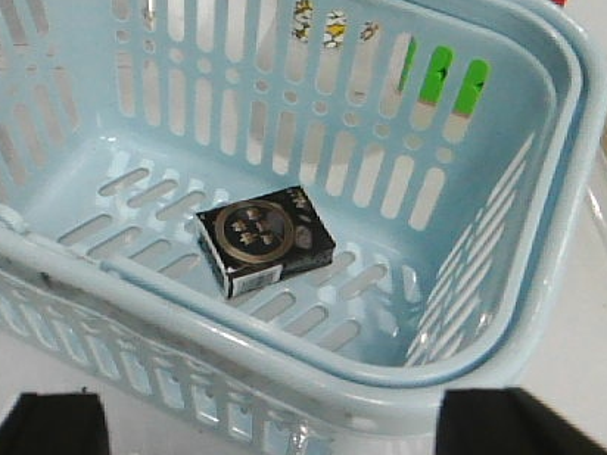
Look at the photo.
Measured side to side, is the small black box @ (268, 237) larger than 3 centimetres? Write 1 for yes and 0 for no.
1

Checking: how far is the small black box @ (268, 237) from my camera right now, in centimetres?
roughly 43.9 centimetres

